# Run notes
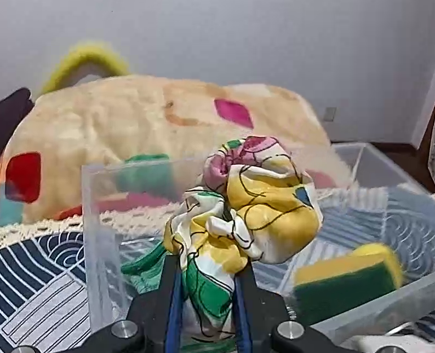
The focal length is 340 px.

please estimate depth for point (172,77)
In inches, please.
57.6
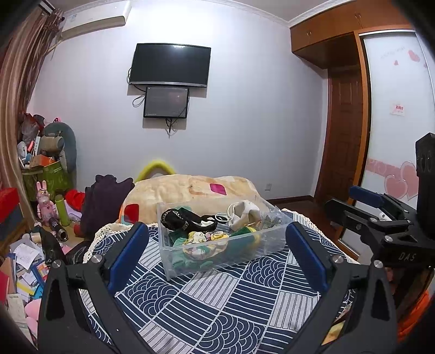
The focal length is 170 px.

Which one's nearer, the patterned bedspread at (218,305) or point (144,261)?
patterned bedspread at (218,305)
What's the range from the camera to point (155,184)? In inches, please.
31.3
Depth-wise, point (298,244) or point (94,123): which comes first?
point (298,244)
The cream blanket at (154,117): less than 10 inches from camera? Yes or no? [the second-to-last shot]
no
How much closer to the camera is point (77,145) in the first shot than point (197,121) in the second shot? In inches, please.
38.5
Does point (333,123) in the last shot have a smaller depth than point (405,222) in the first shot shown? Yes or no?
no
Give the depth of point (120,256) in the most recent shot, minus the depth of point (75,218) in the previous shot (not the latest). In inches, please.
-8.7
